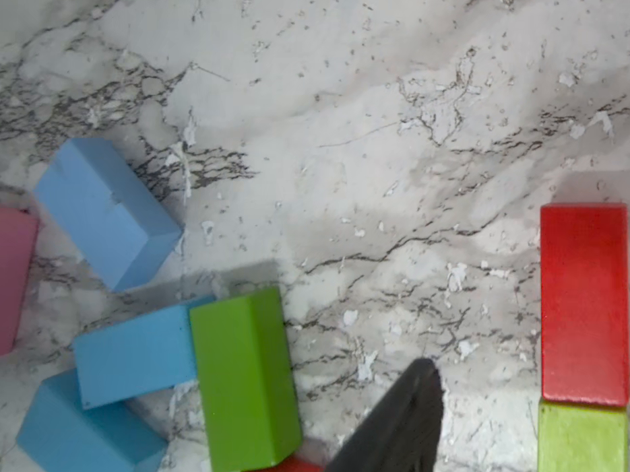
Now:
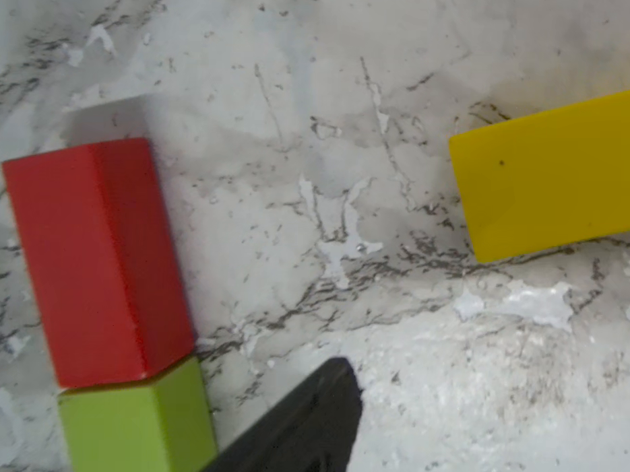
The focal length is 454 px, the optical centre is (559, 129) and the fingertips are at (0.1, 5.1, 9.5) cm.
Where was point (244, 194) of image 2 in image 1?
out of view
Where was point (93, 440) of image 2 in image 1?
[561, 449]
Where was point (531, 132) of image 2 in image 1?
out of view
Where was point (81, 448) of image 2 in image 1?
[548, 453]
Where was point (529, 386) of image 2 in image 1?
out of view
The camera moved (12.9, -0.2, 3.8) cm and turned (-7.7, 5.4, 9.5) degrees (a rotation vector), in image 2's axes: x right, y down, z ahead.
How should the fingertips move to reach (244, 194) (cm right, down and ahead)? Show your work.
Same point in image 1: out of view, so can't triangulate
Depth by eye: about 12.9 cm
Right of the camera: about -9.0 cm
Down from the camera: about 1.7 cm
Offset = (right, down, depth) - fingertips = (-9.0, 1.7, 12.9) - (0.1, 5.1, 9.5) = (-9.1, -3.4, 3.4) cm
Between the fingers? no
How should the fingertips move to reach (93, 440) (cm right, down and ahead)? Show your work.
Same point in image 1: (561, 449)
Lens distortion: small
Corrected for the turn = (561, 449) rotated by (7.7, -5.4, -9.5) degrees = (564, 364)
Disparity in x = 564 - 93 = 471 px
Pixels from centre = 564 - 559 = 5 px
Depth = (focal length * move right - pixels from centre * move ahead) / disparity = (454 * 12.9 - 5 * 3.8) / 471 = (5856.6 - 19) / 471 = 5837.6 / 471 = 12.4 cm
Right of the camera: about -12.8 cm
Down from the camera: about 8.0 cm
Offset = (right, down, depth) - fingertips = (-12.8, 8.0, 12.4) - (0.1, 5.1, 9.5) = (-12.9, 2.9, 2.9) cm
Between the fingers? no
